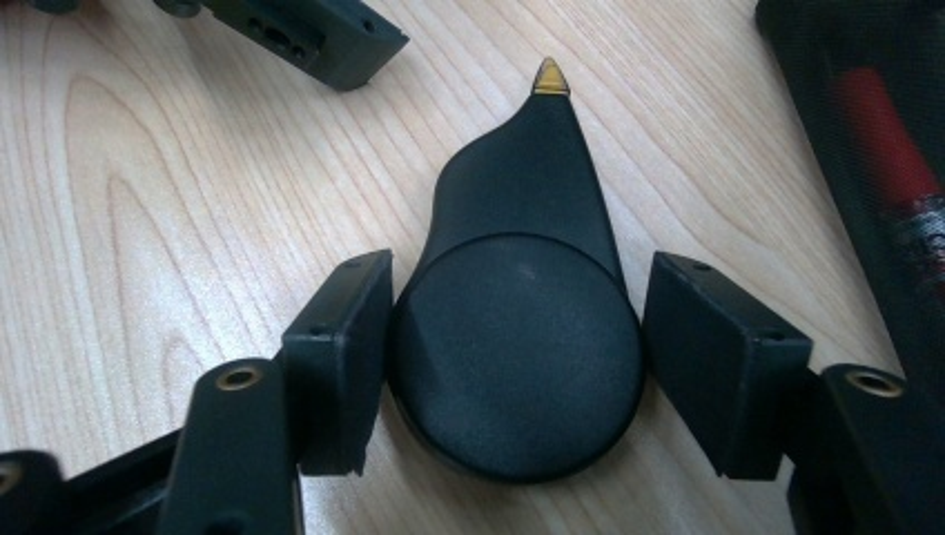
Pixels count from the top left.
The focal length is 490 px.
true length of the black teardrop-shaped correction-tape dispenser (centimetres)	6.0
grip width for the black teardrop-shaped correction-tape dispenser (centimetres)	4.0
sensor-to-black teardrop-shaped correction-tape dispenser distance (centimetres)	7.7
